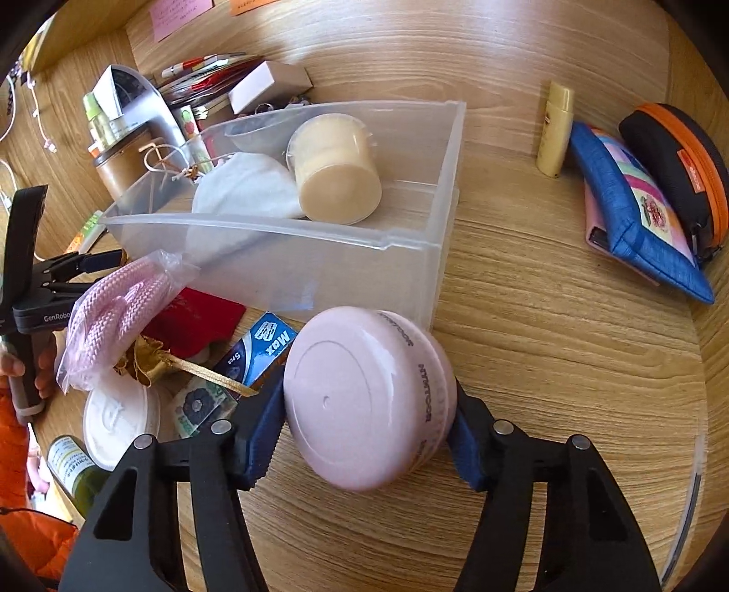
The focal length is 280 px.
Query: Estimate the distance that separates pixel x=333, y=397 and the pink round case near x=365, y=396. Measure in cm.
Result: 1.2
Query: Estimate the distance that separates the Max box near x=264, y=349 and pixel x=399, y=92. Measure in cm.
Result: 30.1
Query: Estimate the distance that separates pixel x=499, y=312 and pixel x=556, y=475. Measure in cm.
Result: 10.0
Query: Estimate the distance that separates pixel x=305, y=427 and pixel x=433, y=298. Measure in cm.
Result: 6.2
Query: How far is the Max box near x=264, y=349 from where the picture was taken in cm?
Result: 14.0
Query: Does the camera see pixel x=378, y=141 from a shorter distance than the pink round case near x=365, y=396?
Result: No.
Query: Is pixel x=399, y=92 at a shallower depth than pixel x=305, y=427?
Result: No.
